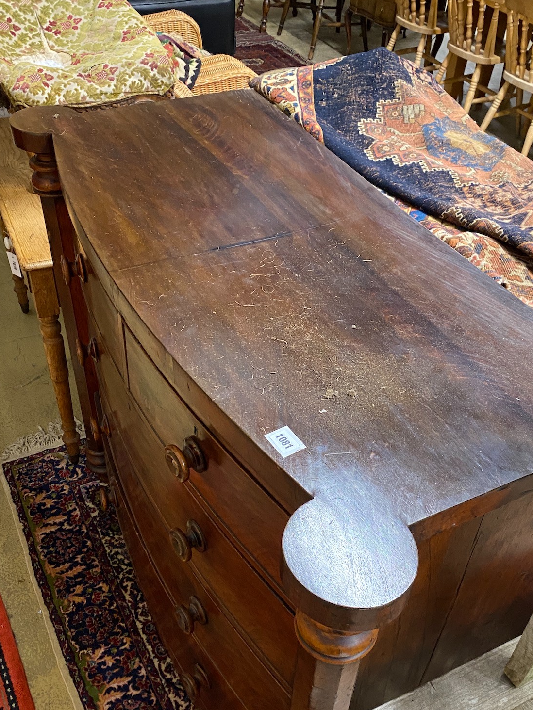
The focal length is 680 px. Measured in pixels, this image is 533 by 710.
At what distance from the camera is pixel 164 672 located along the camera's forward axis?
156 centimetres

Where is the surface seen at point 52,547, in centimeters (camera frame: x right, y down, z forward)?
(-58, 52, 182)

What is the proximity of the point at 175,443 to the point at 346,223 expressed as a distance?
463mm

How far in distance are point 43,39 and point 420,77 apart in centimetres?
116

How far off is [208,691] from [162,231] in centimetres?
86

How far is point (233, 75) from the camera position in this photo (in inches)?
103

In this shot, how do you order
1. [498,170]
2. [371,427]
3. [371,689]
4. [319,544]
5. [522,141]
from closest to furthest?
[319,544], [371,427], [371,689], [498,170], [522,141]

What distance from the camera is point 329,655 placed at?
0.67 m

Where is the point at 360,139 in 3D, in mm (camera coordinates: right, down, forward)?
(265, -605, 1959)

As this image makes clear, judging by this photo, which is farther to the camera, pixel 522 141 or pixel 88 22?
pixel 522 141

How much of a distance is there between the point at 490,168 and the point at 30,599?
172 cm

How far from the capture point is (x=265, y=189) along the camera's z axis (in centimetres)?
122

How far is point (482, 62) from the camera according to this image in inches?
155

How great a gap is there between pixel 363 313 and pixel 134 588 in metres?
1.13

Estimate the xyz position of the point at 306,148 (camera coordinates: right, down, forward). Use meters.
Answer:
(0.08, -0.41, 1.37)

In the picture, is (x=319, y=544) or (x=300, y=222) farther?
(x=300, y=222)

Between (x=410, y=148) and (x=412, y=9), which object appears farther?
(x=412, y=9)

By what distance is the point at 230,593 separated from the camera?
0.98 m

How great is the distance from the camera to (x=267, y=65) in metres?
4.94

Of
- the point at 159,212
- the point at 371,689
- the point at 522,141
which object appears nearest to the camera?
the point at 371,689

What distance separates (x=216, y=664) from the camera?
45.8 inches

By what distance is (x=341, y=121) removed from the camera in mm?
2033

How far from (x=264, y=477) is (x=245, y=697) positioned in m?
0.54
